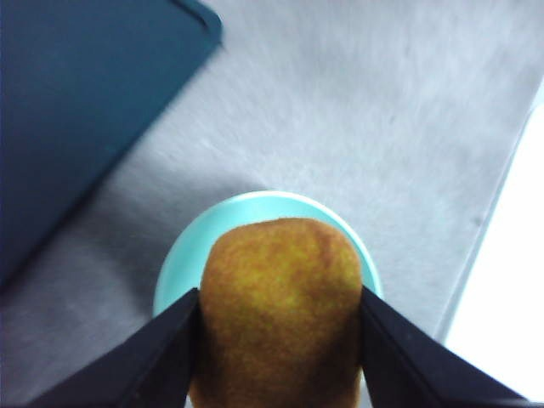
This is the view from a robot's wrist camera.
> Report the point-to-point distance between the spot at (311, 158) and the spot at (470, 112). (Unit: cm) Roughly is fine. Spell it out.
sixteen centimetres
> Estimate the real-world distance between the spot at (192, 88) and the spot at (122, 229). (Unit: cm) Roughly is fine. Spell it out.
twelve centimetres
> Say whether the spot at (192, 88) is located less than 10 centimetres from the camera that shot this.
no
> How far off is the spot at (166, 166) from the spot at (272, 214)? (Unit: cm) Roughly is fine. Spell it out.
nine centimetres
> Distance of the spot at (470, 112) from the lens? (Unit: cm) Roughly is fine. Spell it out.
thirty-four centimetres
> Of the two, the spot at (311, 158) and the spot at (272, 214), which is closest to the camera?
the spot at (272, 214)
